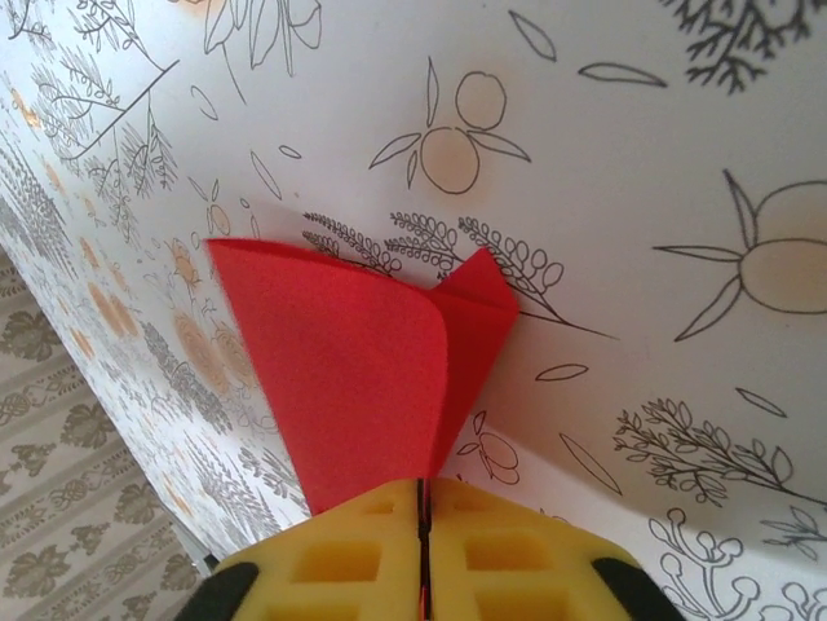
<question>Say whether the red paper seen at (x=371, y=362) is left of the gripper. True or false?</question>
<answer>true</answer>
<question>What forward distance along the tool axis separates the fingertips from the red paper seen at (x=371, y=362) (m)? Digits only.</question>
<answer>0.024</answer>
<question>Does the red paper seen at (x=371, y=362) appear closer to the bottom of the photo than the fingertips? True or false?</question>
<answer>false</answer>
